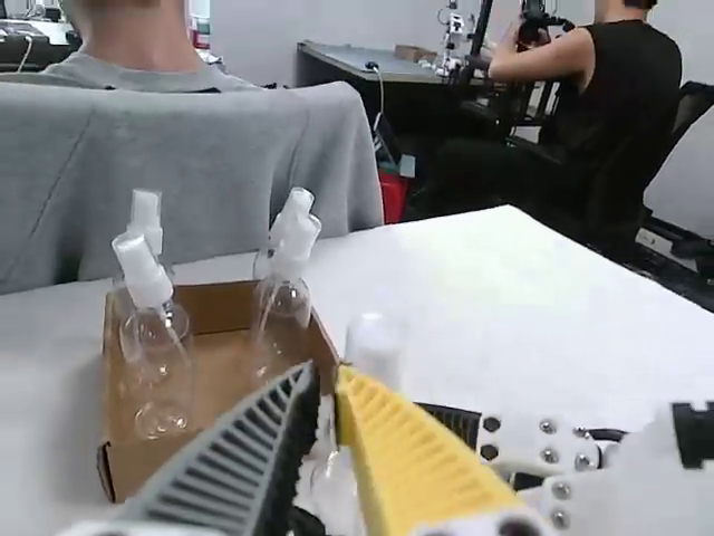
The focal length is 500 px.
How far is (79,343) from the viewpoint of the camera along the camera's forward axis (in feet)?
1.35

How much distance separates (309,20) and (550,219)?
4.764 feet

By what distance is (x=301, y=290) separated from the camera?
34.9 centimetres

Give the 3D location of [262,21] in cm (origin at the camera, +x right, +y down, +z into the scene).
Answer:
(-42.0, -109.2, 222.4)

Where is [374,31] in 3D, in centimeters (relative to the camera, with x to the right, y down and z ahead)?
(8.0, -118.8, 252.0)

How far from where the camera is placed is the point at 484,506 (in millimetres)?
79

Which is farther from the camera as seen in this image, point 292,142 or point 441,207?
point 441,207

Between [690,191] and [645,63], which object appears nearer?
[645,63]

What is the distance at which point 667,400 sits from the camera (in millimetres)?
440

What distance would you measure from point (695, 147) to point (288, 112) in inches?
91.90

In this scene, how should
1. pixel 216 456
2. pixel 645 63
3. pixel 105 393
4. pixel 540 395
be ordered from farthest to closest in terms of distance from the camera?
pixel 645 63
pixel 540 395
pixel 105 393
pixel 216 456

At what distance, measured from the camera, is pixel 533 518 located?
7.7 centimetres

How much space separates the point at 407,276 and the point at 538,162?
124.0cm

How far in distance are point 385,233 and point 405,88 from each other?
1684 millimetres

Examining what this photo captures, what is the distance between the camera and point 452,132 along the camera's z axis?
2.26m

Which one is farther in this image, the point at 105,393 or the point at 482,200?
the point at 482,200

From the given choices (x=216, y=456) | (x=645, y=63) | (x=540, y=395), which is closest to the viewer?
(x=216, y=456)

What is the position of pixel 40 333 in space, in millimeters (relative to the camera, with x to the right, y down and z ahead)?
(-262, 52, 416)

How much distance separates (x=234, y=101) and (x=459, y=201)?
1533 millimetres

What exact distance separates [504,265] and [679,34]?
6.688 ft

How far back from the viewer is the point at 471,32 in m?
2.35

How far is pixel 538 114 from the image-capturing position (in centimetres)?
193.6

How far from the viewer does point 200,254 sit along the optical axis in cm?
51.7
